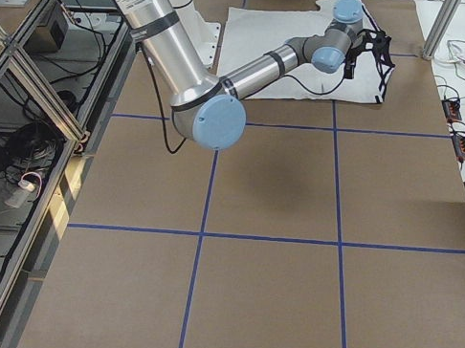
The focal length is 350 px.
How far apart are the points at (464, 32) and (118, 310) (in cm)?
180.7
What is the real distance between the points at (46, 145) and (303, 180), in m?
1.647
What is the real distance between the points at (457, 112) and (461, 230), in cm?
54.3
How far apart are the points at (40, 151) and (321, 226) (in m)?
1.706
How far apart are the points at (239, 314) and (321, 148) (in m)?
0.564
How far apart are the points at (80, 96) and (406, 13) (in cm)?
197.1
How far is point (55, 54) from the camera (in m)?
2.473
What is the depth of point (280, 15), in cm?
160.2
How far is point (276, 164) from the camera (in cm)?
115.3
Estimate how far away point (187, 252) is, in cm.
99.0
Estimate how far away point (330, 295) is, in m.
0.929
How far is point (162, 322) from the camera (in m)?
0.892
